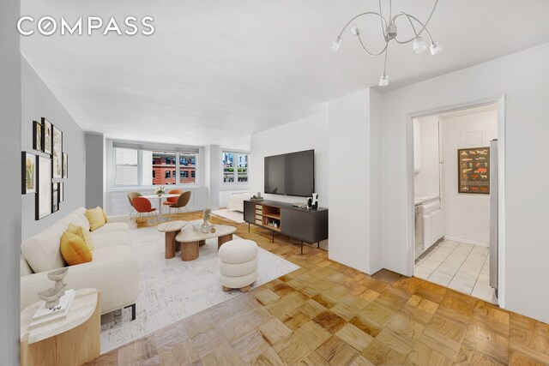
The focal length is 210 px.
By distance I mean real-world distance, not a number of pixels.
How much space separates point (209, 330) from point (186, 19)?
2.53 m

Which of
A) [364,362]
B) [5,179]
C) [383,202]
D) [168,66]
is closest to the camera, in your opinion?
[5,179]

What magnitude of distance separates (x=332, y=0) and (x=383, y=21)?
468mm

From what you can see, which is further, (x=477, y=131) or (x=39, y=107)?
(x=477, y=131)

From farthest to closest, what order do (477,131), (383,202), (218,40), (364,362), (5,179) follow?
1. (477,131)
2. (383,202)
3. (218,40)
4. (364,362)
5. (5,179)

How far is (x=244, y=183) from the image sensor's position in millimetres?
9312

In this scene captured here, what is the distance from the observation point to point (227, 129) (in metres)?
5.30

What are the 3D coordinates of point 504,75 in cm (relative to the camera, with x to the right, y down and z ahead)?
(232, -108, 208)

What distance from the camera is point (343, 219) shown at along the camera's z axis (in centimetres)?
311

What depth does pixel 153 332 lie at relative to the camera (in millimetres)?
1777

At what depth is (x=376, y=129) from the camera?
289cm

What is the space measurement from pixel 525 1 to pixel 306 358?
9.64 ft

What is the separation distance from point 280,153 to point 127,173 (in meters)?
5.51

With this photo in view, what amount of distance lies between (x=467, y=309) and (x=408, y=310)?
59 cm

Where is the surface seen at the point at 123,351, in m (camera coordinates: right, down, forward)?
(-1.15, 1.29, 1.57)

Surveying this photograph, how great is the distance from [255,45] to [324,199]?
9.07 feet

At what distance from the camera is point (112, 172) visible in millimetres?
6637

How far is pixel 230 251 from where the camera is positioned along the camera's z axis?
2.39 meters

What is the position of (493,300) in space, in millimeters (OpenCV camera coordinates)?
(2339, 1254, 2197)

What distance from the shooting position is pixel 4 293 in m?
0.83

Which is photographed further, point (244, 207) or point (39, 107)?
point (244, 207)

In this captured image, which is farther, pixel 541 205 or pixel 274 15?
pixel 541 205

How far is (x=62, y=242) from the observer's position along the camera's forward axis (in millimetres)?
1896
